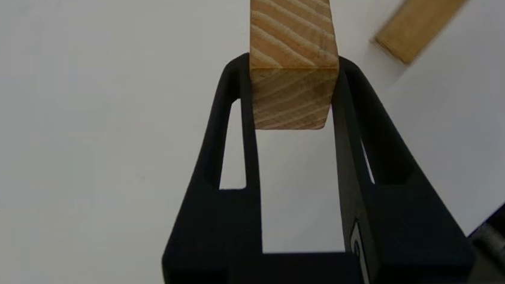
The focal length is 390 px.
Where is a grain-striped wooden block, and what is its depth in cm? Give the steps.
Position in the image: (293, 47)
Opposite edges: (250, 56), (338, 56)
Apparent size = 338 − 250 = 88 px
True size ≈ 2.6 cm
Distance from the camera = focal length × true size ÷ apparent size = 390 × 2.6 ÷ 88 = 11.5 cm
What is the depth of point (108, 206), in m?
0.357
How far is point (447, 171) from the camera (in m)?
0.302
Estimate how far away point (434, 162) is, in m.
0.303
